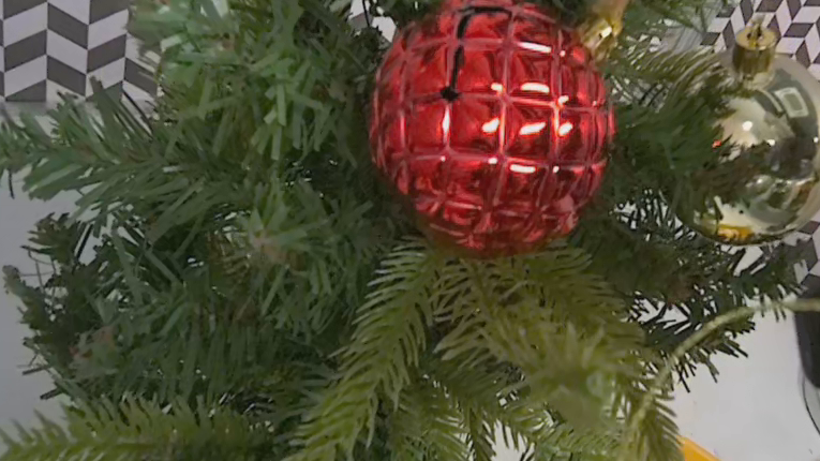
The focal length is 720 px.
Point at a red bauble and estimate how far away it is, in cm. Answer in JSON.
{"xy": [490, 95], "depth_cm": 14.1}
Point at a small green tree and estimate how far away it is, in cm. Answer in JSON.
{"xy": [354, 346], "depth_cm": 15.8}
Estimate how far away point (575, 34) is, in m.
0.161
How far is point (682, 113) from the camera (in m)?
0.205
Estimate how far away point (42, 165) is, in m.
0.179
